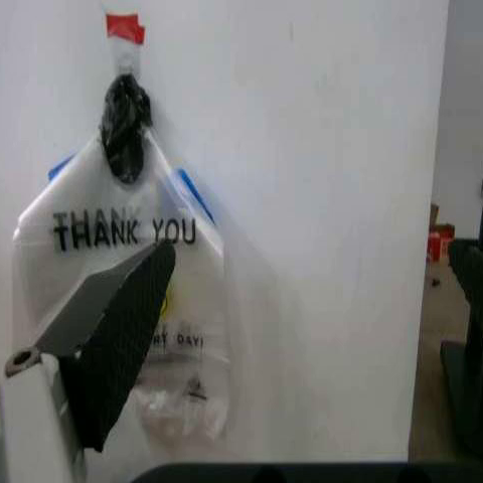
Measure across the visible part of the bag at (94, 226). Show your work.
Actual size ≈ 29.1 cm
Edge pixels: (17, 226), (215, 226)
Size in the image = 215 - 17 = 198 px
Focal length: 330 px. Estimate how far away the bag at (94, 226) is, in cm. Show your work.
Distance = focal length · actual size / size in the image = 330 · 29.1 / 198 = 48.5 cm
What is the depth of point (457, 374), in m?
0.979
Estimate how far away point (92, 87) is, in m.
0.520
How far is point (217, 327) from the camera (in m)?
0.498
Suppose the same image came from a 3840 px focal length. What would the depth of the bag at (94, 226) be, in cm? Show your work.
Distance = focal length · actual size / size in the image = 3840 · 29.1 / 198 = 564.4 cm
